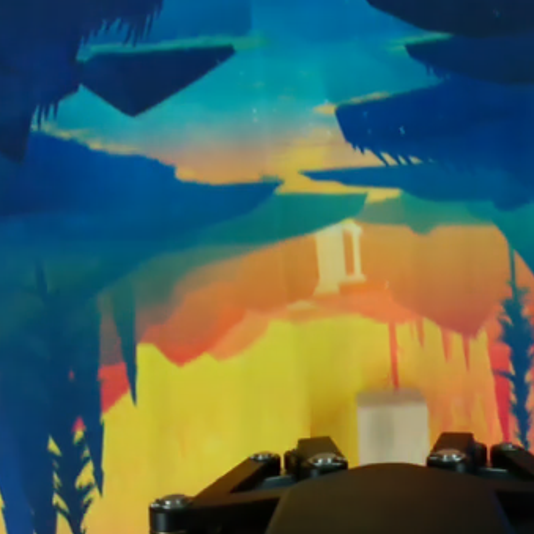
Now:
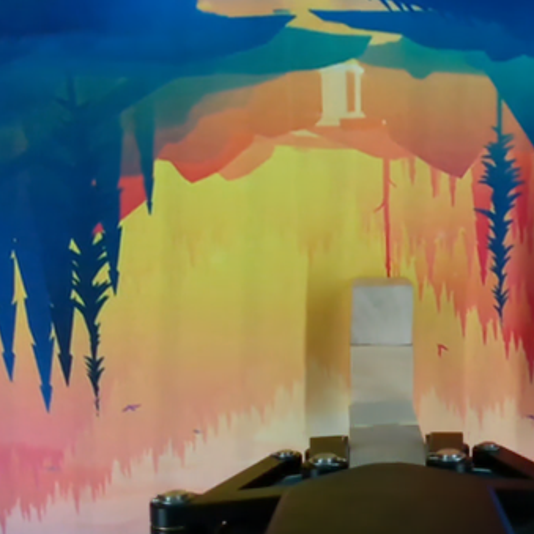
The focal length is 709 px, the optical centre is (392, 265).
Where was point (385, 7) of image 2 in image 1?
[380, 161]
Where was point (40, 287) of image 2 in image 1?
[18, 494]
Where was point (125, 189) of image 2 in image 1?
[106, 380]
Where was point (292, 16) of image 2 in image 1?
[281, 181]
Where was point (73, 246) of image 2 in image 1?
[52, 446]
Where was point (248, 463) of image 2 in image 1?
out of view
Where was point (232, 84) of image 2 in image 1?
[218, 257]
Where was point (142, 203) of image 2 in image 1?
[126, 394]
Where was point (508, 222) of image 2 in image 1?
[529, 383]
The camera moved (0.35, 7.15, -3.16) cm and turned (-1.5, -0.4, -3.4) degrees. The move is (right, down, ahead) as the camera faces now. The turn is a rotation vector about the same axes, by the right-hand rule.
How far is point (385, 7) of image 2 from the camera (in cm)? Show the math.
In image 1: (380, 161)
Lens distortion: small
Corrected for the turn = (380, 161) rotated by (1.5, 0.4, 3.4) degrees = (392, 142)
Shift in y = 142 − 7 = 135 px
Pixels from centre = 142 − 265 = -123 px
Depth = (focal length × move down − pixels from centre × move ahead) ÷ shift = (709 × 7.15 − (-123) × (-3.16)) ÷ 135 = (5069.35 − 388.68) ÷ 135 = 4680.67 ÷ 135 = 34.7 cm
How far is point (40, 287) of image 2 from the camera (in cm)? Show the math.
In image 1: (18, 494)
Lens distortion: small
Corrected for the turn = (18, 494) rotated by (1.5, 0.4, 3.4) degrees = (15, 451)
Shift in y = 451 − 287 = 164 px
Pixels from centre = 451 − 265 = 186 px
Depth = (focal length × move down − pixels from centre × move ahead) ÷ shift = (709 × 7.15 − 186 × (-3.16)) ÷ 164 = (5069.35 − (-587.76)) ÷ 164 = 5657.11 ÷ 164 = 34.5 cm
